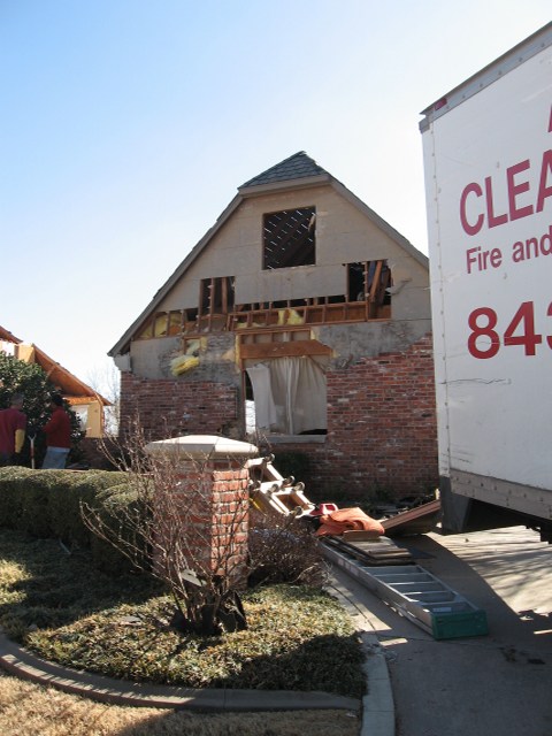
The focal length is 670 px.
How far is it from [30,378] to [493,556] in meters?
9.78

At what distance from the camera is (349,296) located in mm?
12547

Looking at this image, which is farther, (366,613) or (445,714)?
(366,613)

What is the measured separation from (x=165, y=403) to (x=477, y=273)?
400 inches

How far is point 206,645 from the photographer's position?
439 cm

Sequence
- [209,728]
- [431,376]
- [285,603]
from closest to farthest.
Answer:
[209,728], [285,603], [431,376]

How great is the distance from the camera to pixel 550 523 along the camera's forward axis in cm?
430

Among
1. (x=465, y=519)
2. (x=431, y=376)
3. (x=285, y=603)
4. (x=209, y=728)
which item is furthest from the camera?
(x=431, y=376)

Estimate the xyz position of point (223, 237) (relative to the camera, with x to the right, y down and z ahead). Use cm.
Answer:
(-107, -267, 1366)

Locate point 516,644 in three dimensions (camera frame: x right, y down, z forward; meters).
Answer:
(1.75, 2.01, 4.84)

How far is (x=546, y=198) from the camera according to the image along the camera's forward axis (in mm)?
3600

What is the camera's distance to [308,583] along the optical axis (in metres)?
5.96

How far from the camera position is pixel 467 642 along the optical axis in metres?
4.91

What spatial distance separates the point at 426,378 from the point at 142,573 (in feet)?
22.9

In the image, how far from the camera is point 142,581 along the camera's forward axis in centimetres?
584

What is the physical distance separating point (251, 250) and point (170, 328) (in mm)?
2372

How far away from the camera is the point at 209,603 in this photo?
4.57m

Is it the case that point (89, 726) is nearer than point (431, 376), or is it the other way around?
point (89, 726)

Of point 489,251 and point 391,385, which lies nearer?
point 489,251

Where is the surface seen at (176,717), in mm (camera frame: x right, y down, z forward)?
(-538, 1886, 3607)

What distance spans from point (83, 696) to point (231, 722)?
37.6 inches

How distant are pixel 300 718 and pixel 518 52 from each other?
13.0ft

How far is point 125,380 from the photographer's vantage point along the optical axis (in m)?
14.1
